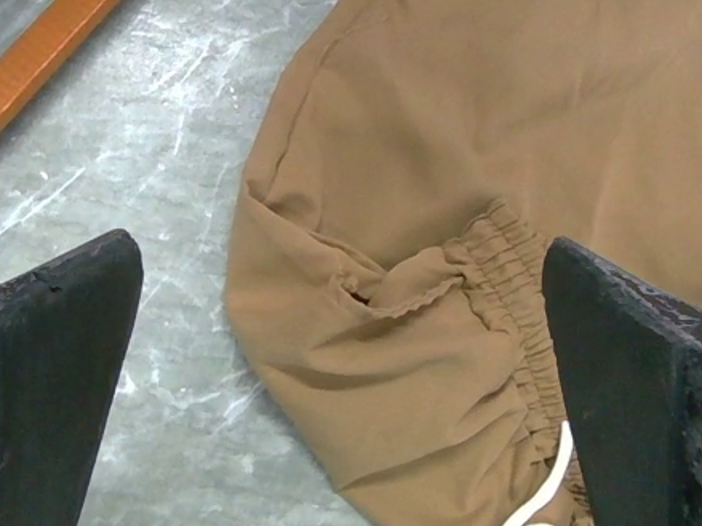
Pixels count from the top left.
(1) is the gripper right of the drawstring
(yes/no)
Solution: no
